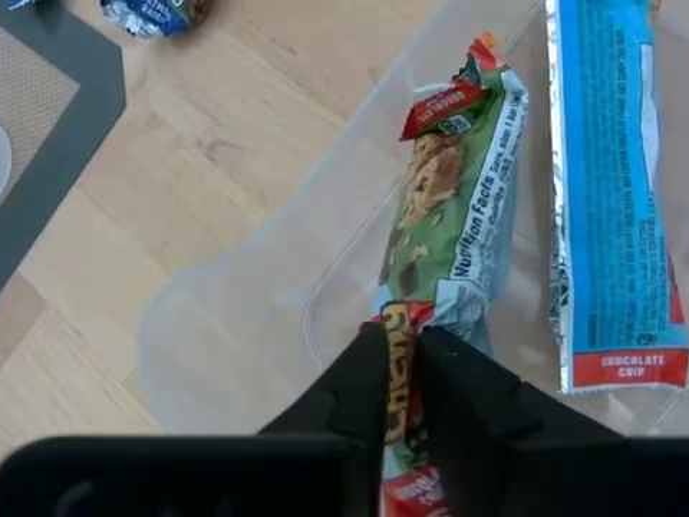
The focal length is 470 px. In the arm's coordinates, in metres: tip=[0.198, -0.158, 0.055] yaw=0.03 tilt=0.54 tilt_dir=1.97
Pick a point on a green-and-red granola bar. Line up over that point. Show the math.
Green-and-red granola bar: at (450, 216)
Spot straight below the gripper: (420, 337)
Offset right in the image ~ 0.012 m
Offset up in the image ~ 0.029 m
Image right, in the arm's axes = (cos(yaw), sin(yaw)) = (cos(0.03), sin(0.03)) = (1.000, 0.030)
Image up, in the arm's axes = (-sin(yaw), cos(yaw)) = (-0.030, 1.000)
Move = offset right * image right + offset up * image up = 0.012 * (1.000, 0.030) + 0.029 * (-0.030, 1.000) = (0.011, 0.029) m
New position = tip + move = (0.198, -0.158) + (0.011, 0.029) = (0.209, -0.129) m
Length of the move = sqrt(0.011**2 + 0.029**2) = 0.031 m
Lined up before the move (within 0.02 m)? 0.031 >= 0.02, so no
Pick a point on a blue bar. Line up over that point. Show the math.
Blue bar: at (609, 187)
Spot straight below the gripper: (420, 337)
Offset right in the image ~ 0.058 m
Offset up in the image ~ 0.044 m
Image right, in the arm's axes = (cos(yaw), sin(yaw)) = (cos(0.03), sin(0.03)) = (1.000, 0.030)
Image up, in the arm's axes = (-sin(yaw), cos(yaw)) = (-0.030, 1.000)
Move = offset right * image right + offset up * image up = 0.058 * (1.000, 0.030) + 0.044 * (-0.030, 1.000) = (0.057, 0.046) m
New position = tip + move = (0.198, -0.158) + (0.057, 0.046) = (0.255, -0.112) m
Length of the move = sqrt(0.057**2 + 0.046**2) = 0.073 m
Lined up before the move (within 0.02 m)? 0.073 >= 0.02, so no
